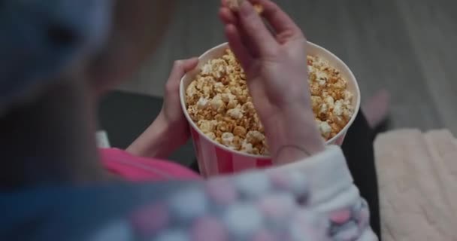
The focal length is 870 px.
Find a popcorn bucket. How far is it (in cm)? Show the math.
Pixel: (240, 160)
Opposite edges: (195, 146), (352, 75)
Size in the image = √((352 - 195)² + (146 - 75)²) = 172 px
Actual size ≈ 18.5 cm
Distance = focal length · actual size / size in the image = 870 · 18.5 / 172 = 93.6 cm
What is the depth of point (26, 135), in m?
0.55
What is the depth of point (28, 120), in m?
0.55
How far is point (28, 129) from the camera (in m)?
0.55
